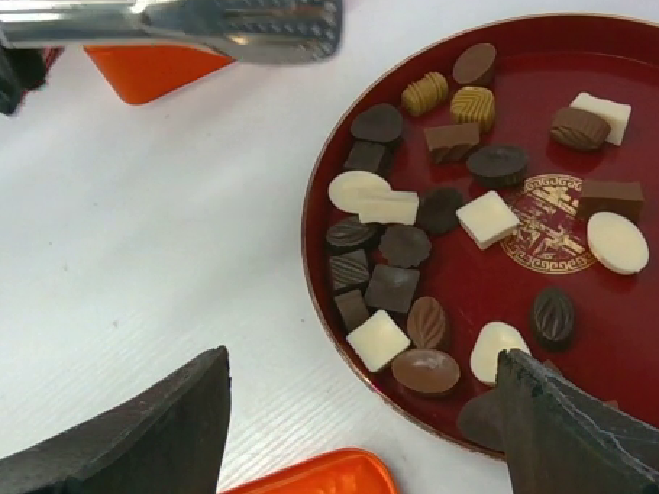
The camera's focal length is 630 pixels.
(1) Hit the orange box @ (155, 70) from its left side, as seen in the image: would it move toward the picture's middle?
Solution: yes
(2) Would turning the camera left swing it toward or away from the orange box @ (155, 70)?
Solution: toward
